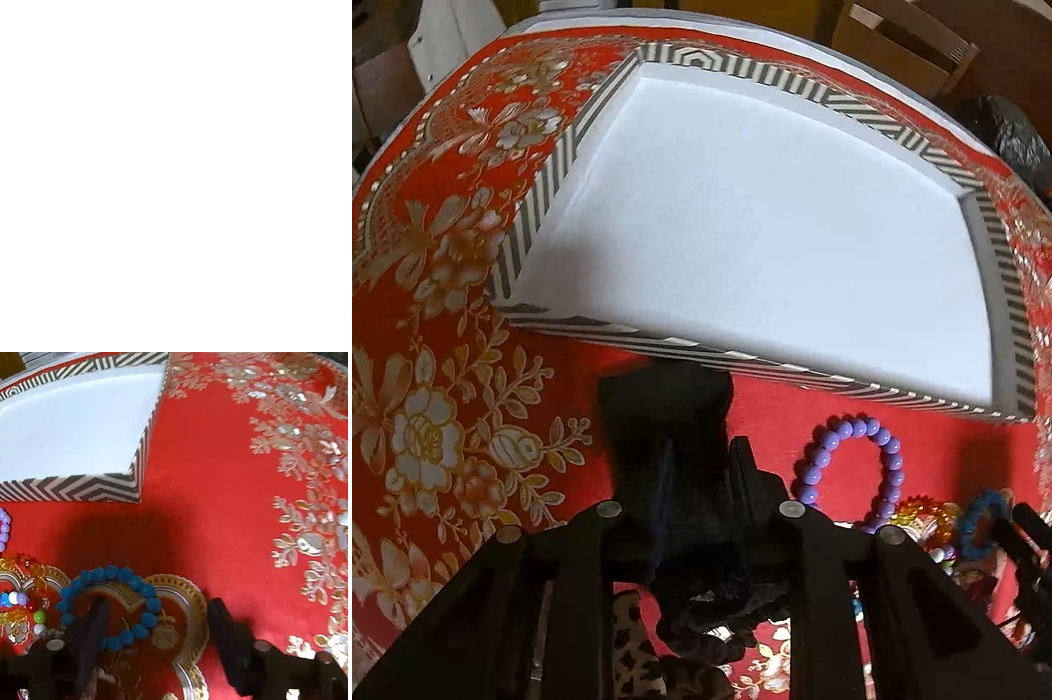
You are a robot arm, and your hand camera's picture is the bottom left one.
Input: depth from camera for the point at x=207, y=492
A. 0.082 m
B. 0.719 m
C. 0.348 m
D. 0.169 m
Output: D. 0.169 m
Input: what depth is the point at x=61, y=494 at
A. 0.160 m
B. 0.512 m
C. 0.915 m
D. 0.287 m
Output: A. 0.160 m
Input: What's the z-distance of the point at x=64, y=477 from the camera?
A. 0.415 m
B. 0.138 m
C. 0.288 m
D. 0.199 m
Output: B. 0.138 m
